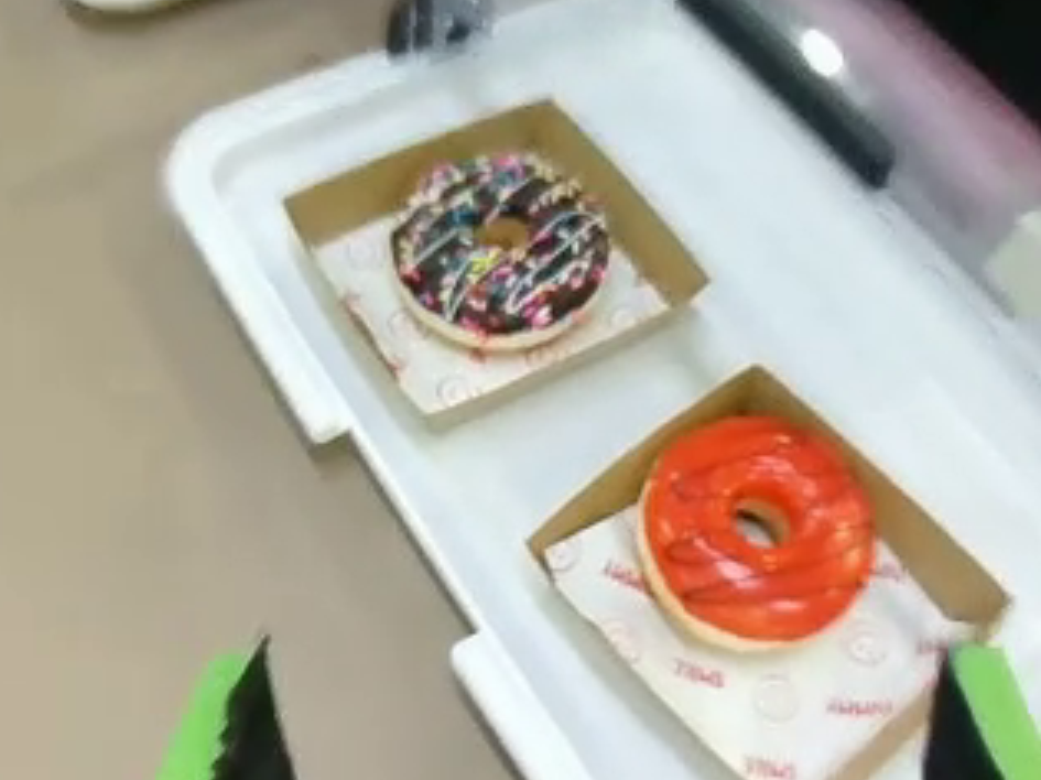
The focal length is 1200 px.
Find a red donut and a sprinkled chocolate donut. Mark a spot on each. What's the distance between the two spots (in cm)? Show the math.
Red donut: pixel (735, 589), depth ~ 42.2 cm
Sprinkled chocolate donut: pixel (500, 249), depth ~ 49.9 cm
Gap across the image ~ 15.6 cm
Depth gap = 49.9 - 42.2 = 7.7 cm
Distance = sqrt(gap across the image**2 + depth gap**2) = sqrt(15.6**2 + 7.7**2) = 17.4 cm
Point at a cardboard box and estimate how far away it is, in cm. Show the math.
Position in the image: (926, 563)
Opposite edges: (663, 696), (885, 474)
Size in the image = sqrt((885 - 663)**2 + (696 - 474)**2) = 314 px
Actual size ~ 12.3 cm
Distance from the camera = focal length * actual size / size in the image = 1200 * 12.3 / 314 = 47.0 cm
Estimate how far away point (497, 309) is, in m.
0.485
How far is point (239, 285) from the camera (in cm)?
48.4
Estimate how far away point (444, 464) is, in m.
0.474
